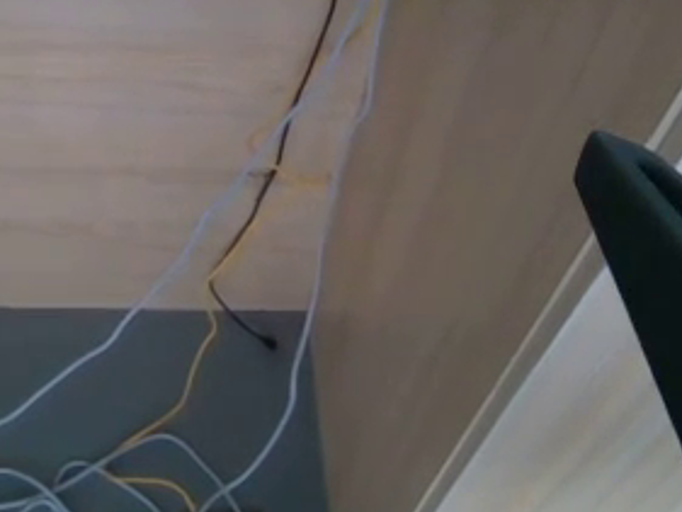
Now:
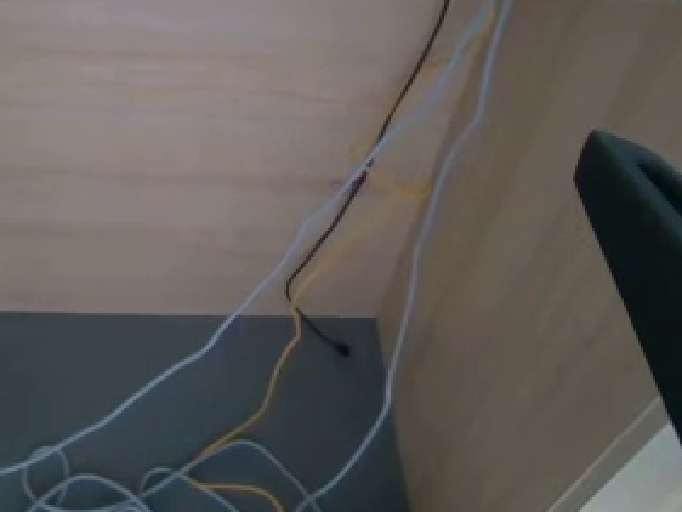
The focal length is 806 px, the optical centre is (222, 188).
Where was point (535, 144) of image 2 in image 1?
[412, 131]
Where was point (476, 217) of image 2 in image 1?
[372, 206]
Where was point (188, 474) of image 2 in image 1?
[104, 467]
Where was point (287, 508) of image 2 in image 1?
[197, 500]
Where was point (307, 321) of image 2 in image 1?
[230, 314]
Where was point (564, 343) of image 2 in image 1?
[432, 331]
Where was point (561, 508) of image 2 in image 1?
[431, 498]
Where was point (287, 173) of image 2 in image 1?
[196, 165]
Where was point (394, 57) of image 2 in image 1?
[289, 46]
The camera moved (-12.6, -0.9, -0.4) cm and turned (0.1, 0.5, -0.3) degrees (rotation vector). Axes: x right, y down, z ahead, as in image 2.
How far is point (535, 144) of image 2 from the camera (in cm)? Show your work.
In image 1: (412, 131)
Lens distortion: small
Without the rotation = (412, 131) rotated by (-0.1, -0.5, 0.3) degrees = (405, 134)
Shift in x = 405 − 535 = -130 px
Pixels from centre = 405 − 222 = 183 px
Depth = (focal length × move right − pixels from centre × move ahead) ÷ shift = (806 × (-12.6) − 183 × (-0.4)) ÷ (-130) = (-10155.6 − (-73.2)) ÷ (-130) = -10082.4 ÷ (-130) = 77.6 cm
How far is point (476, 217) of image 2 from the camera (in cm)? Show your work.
In image 1: (372, 206)
Lens distortion: small
Without the rotation = (372, 206) rotated by (-0.1, -0.5, 0.3) degrees = (365, 208)
Shift in x = 365 − 476 = -111 px
Pixels from centre = 365 − 222 = 143 px
Depth = (focal length × move right − pixels from centre × move ahead) ÷ shift = (806 × (-12.6) − 143 × (-0.4)) ÷ (-111) = (-10155.6 − (-57.2)) ÷ (-111) = -10098.4 ÷ (-111) = 91.0 cm
